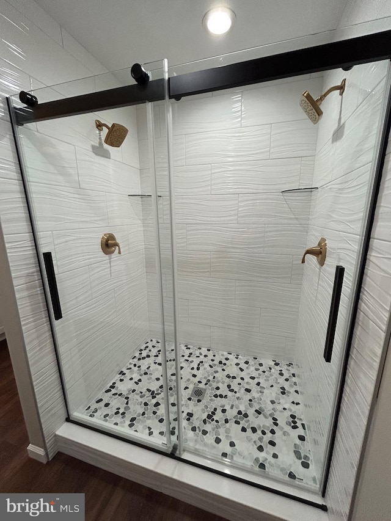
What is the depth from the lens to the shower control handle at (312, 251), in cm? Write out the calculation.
Edges: (321, 237), (321, 266)
Real size across the view ≈ 15.0 cm
Size in pixels = 266 - 237 = 29 px
Focal length ≈ 210 px
Depth = focal length × real size / size in pixels = 210 × 15.0 / 29 = 108.6 cm
